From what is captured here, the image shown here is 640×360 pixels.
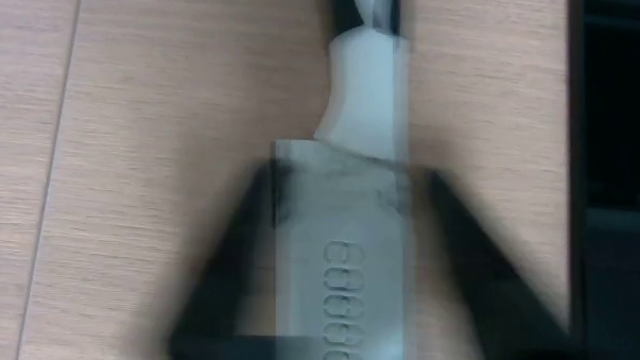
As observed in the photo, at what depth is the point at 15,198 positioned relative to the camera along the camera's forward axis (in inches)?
5.58

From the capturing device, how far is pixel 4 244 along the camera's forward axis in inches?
5.56

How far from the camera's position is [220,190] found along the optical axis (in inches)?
5.63

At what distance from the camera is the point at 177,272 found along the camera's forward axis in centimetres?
13.7

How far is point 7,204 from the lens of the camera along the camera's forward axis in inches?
5.58

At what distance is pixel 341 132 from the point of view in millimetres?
127

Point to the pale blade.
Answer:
(346, 258)

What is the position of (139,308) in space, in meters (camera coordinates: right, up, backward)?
(-0.070, -0.050, -0.135)

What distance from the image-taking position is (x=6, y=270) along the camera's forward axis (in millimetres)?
140

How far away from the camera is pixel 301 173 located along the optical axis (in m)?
0.127
